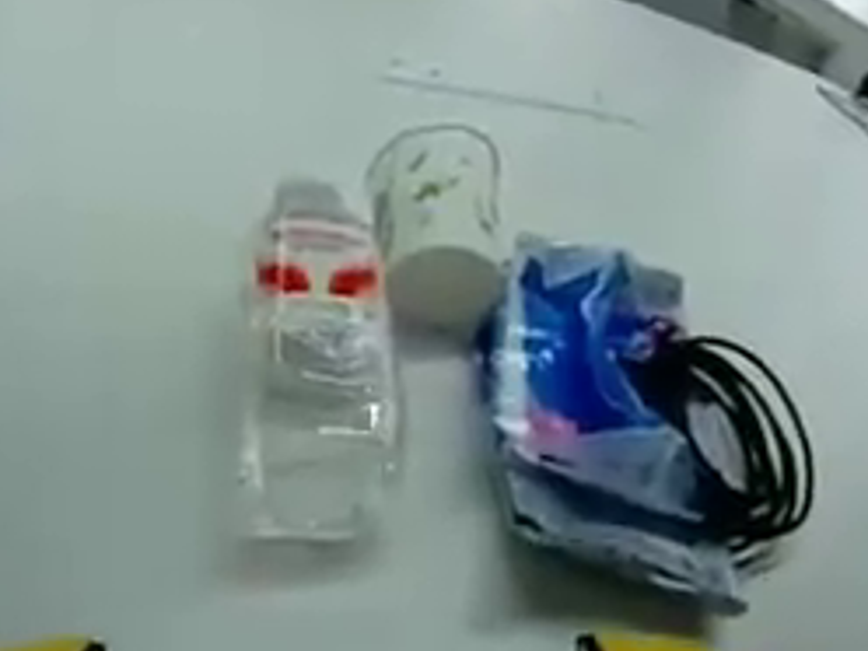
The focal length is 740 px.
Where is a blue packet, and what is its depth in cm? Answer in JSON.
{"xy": [596, 421], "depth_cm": 28.8}
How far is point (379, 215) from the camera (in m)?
0.356
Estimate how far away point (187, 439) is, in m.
0.269
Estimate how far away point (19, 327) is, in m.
0.286
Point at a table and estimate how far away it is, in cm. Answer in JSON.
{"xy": [5, 397], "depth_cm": 25.9}
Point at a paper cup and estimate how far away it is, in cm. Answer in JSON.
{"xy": [435, 222], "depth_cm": 32.5}
